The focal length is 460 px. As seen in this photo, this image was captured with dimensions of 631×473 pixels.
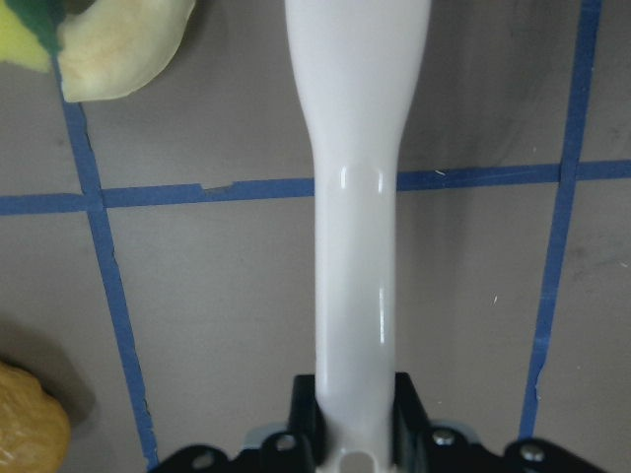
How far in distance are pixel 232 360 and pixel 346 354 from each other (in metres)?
0.155

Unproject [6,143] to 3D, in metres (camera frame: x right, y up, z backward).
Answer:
(-0.148, 0.045, -0.218)

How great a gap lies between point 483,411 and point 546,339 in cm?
6.2

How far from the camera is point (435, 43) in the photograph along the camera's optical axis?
0.211 m

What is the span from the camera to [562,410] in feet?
0.970

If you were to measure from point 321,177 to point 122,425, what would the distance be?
23.6cm

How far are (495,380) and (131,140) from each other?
0.250m

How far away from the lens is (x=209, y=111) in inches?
8.55

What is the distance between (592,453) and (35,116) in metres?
0.393

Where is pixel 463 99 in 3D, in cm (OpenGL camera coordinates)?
(7.1, 6.7, -22.1)

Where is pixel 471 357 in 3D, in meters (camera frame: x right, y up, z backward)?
(0.094, -0.072, -0.277)

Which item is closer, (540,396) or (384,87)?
(384,87)

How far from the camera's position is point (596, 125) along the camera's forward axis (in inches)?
9.00

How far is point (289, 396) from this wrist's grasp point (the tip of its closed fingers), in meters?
0.129

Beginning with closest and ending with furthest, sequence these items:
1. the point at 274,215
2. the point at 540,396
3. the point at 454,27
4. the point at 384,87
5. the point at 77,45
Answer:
the point at 384,87 → the point at 77,45 → the point at 454,27 → the point at 274,215 → the point at 540,396

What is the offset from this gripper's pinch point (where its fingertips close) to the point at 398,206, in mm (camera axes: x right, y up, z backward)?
(31, 74, -79)

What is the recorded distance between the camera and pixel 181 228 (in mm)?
237

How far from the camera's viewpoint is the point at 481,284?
258 mm

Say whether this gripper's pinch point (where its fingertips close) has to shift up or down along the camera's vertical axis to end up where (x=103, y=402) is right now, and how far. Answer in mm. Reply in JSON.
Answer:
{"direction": "down", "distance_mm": 42}

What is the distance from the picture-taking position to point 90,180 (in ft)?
0.742

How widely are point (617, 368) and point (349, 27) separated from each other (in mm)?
280

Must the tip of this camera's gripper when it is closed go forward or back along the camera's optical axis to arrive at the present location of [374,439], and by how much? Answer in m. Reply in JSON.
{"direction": "back", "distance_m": 0.028}

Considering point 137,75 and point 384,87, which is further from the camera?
point 137,75

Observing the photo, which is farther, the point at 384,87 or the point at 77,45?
the point at 77,45

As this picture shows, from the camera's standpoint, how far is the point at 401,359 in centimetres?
27.4

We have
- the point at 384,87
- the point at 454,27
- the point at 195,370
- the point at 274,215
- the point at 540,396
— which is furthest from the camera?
the point at 540,396

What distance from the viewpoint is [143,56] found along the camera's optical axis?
0.190 meters
